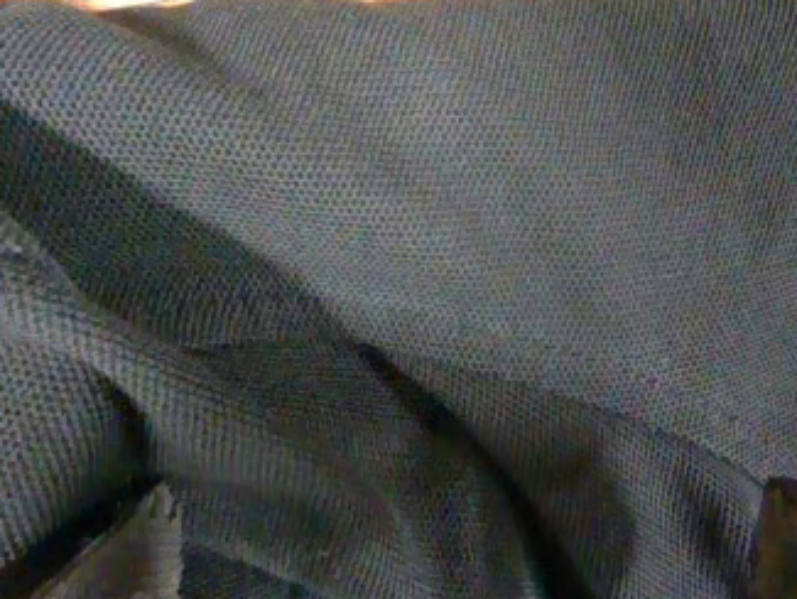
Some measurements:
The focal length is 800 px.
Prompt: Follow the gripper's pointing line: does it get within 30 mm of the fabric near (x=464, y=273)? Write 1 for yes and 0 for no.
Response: 1

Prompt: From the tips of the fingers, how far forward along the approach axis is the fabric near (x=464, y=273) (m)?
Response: Around 0.036 m forward.

